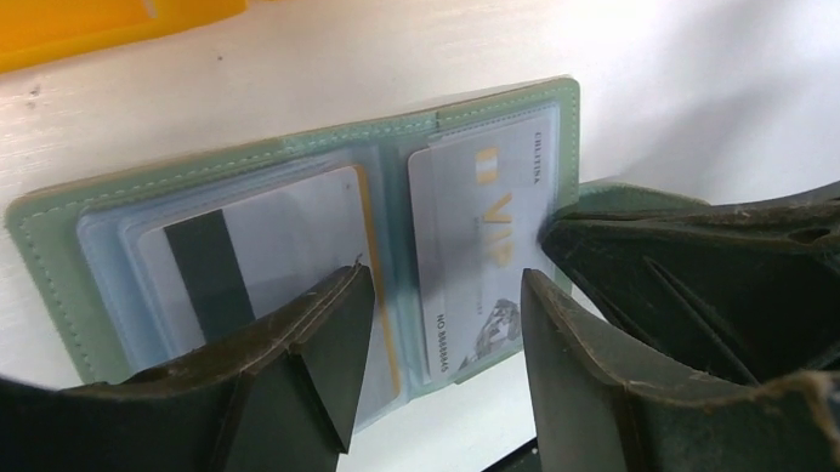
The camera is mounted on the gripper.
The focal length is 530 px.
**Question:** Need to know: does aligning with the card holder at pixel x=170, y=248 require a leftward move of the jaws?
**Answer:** Yes.

